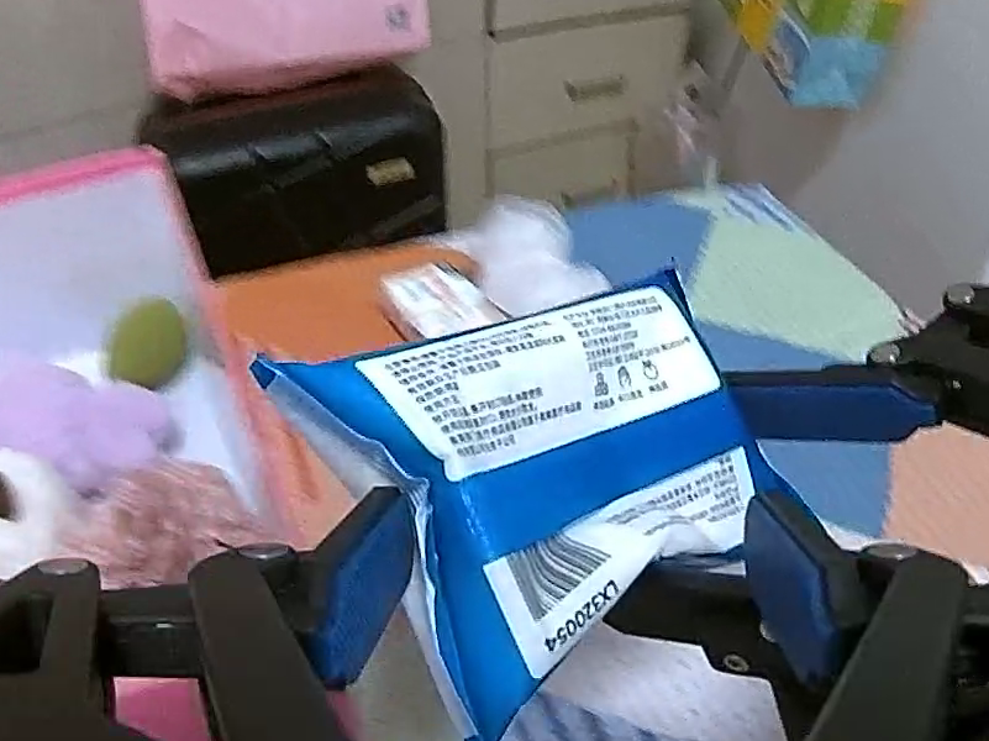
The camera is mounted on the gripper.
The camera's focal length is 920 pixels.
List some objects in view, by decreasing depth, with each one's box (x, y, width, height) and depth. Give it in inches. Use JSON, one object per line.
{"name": "black suitcase", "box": [140, 65, 307, 212], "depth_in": 38.8}
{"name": "green plush toy", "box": [105, 298, 84, 92], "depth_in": 16.2}

